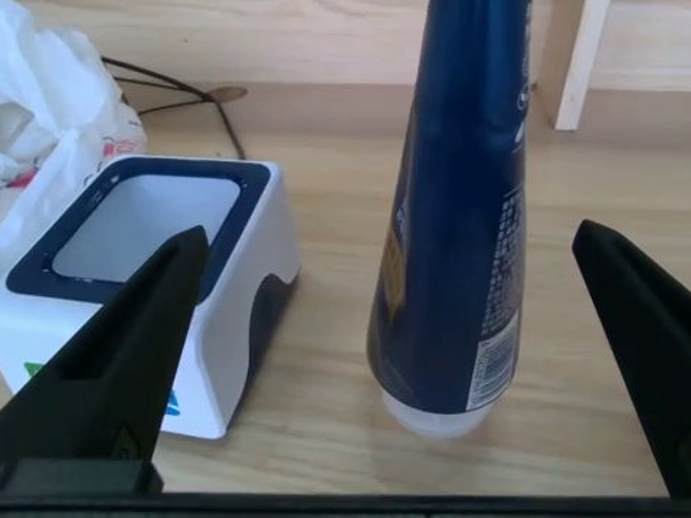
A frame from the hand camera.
[request] For this image, determine the depth of the upright blue tube at x=462, y=216. Report lengths in m. Format: JSON
[reply] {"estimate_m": 0.105}
[request] What's the depth of the spot at pixel x=367, y=274 in this frame? Report lengths in m. Format: JSON
[reply] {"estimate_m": 0.270}
[request] So how far is the spot at pixel x=367, y=274 from the upright blue tube at x=462, y=216? Report lengths in m. Format: JSON
[reply] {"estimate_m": 0.167}
[request] Along the viewing direction, how far away is the spot at pixel x=111, y=271? Report lengths in m. Format: JSON
[reply] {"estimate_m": 0.192}
